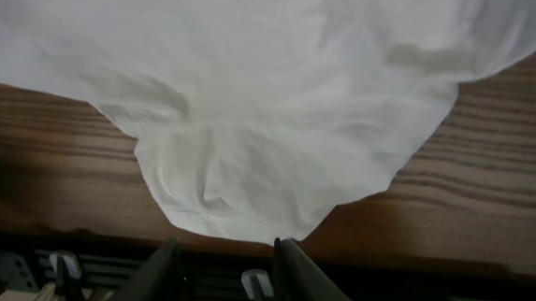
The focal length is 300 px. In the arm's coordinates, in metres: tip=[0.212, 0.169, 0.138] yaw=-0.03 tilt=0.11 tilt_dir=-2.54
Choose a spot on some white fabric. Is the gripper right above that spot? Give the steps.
White fabric: pixel (277, 76)
Where the gripper would land: (253, 93)
Gap right in the picture ~ 0.018 m
Gap up in the picture ~ 0.014 m
Picture right, in the arm's axes = (cos(yaw), sin(yaw)) = (cos(-0.03), sin(-0.03)) = (1.000, -0.030)
Picture up, in the arm's axes = (-sin(yaw), cos(yaw)) = (0.030, 1.000)
Move = gap right * picture right + gap up * picture up = 0.018 * (1.000, -0.030) + 0.014 * (0.030, 1.000) = (0.018, 0.013) m
Goal = tip + move = (0.212, 0.169) + (0.018, 0.013) = (0.230, 0.182) m
Distance to move = sqrt(0.018**2 + 0.013**2) = 0.022 m
Lined up (within 0.02 m)? 0.022 >= 0.02, so no
